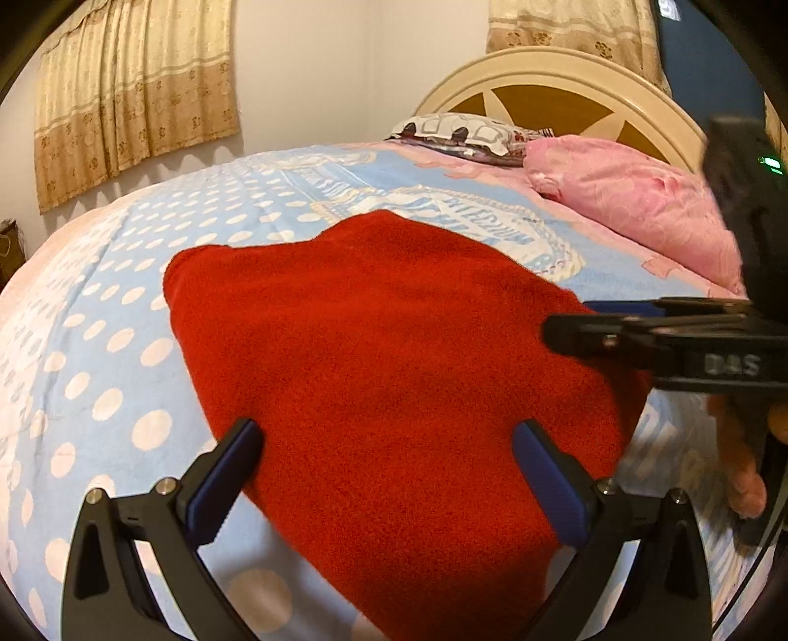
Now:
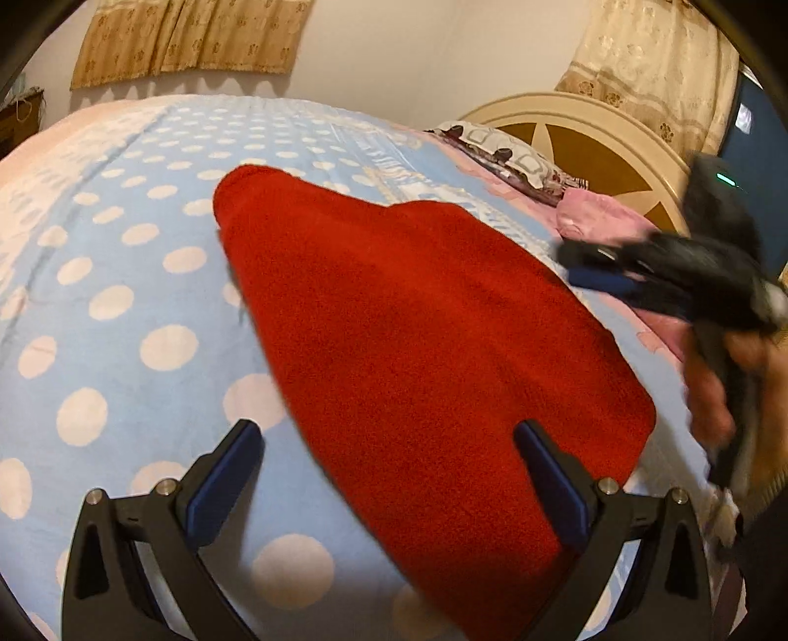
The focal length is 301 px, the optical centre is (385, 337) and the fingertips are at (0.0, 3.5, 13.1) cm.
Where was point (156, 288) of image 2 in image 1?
[138, 383]
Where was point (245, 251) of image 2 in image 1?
[187, 333]
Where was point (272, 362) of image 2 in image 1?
[218, 423]
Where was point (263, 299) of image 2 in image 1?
[204, 371]
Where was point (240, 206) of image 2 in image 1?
[180, 294]
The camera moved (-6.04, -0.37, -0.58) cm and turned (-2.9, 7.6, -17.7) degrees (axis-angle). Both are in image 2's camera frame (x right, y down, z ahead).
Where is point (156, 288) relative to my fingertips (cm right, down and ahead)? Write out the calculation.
Match in image 1: (138, 383)
Lens distortion: too large to triangulate
Depth by eye ≈ 14.0 cm
Right of the camera ≈ -13.7 cm
Down from the camera ≈ -2.9 cm
From the fingertips = (right, down, depth) - fingertips = (-13.7, -2.9, 14.0) - (0.0, 3.5, 13.1) = (-13.7, -6.4, 0.9) cm
Between the fingers? no
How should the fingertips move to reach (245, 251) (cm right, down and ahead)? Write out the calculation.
Match in image 1: (187, 333)
Lens distortion: too large to triangulate
Depth by eye ≈ 14.4 cm
Right of the camera ≈ -7.5 cm
Down from the camera ≈ -4.6 cm
From the fingertips = (right, down, depth) - fingertips = (-7.5, -4.6, 14.4) - (0.0, 3.5, 13.1) = (-7.5, -8.1, 1.3) cm
Between the fingers? no
